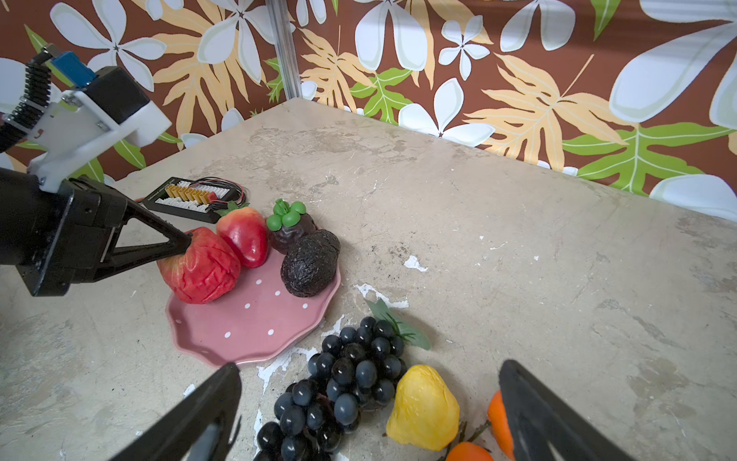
does the gripper need to shift left to line up with the avocado @ 311,261 Answer: Yes
Horizontal alignment with the green-topped mangosteen @ 290,223 requires moving which way, left or right? Answer: Left
Determine the left-right offset of the yellow lemon from the fingertips. Measure in meters. Answer: 0.04 metres right
Along the approach vector, what's the offset from the TCP to the yellow lemon (meters)? Answer: About 0.05 metres
If I want the jaws centered on the yellow lemon vertically in the wrist view, how far up or down do I go (meters)? Answer: 0.11 metres down
